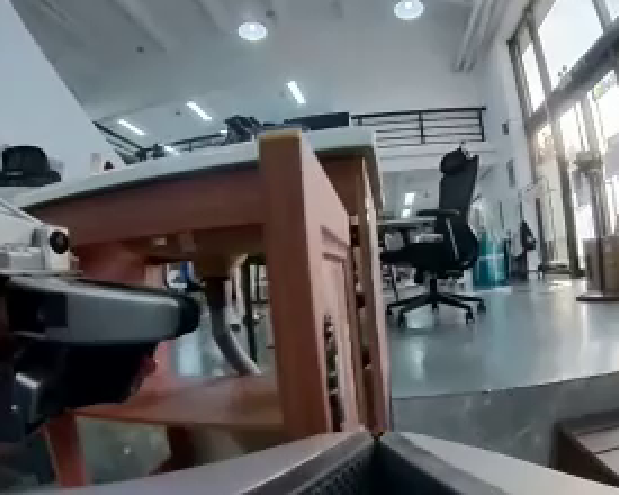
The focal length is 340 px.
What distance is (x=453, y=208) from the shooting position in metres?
2.002

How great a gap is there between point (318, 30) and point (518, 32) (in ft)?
13.345

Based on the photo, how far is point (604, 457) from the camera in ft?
1.438

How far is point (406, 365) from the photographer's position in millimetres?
1054

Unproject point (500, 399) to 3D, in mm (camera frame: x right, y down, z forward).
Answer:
(456, 374, 693)

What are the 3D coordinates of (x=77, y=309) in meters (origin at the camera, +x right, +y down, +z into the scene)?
(-0.124, 0.031, 0.168)

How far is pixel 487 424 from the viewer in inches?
27.29

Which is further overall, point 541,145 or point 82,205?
point 541,145

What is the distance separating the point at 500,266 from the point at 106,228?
17.589 ft

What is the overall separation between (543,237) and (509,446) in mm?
4936

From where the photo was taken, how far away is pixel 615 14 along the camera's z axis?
2262 millimetres

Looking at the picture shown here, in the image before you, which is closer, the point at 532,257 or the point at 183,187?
the point at 183,187

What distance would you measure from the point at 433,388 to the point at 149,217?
0.759 m

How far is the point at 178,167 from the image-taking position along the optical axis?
1.408 ft

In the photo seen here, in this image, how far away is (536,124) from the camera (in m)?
4.497

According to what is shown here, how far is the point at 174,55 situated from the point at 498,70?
271.35 inches

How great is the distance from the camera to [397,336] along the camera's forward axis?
1572mm

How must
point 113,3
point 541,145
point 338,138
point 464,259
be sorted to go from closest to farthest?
point 338,138 → point 464,259 → point 541,145 → point 113,3

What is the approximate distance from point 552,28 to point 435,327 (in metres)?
4.911

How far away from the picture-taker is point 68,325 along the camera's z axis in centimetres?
16.7

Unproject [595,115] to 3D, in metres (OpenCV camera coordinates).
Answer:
(3.298, -1.651, 3.024)

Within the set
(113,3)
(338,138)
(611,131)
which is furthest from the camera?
(113,3)

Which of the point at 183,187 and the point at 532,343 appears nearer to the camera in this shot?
the point at 183,187
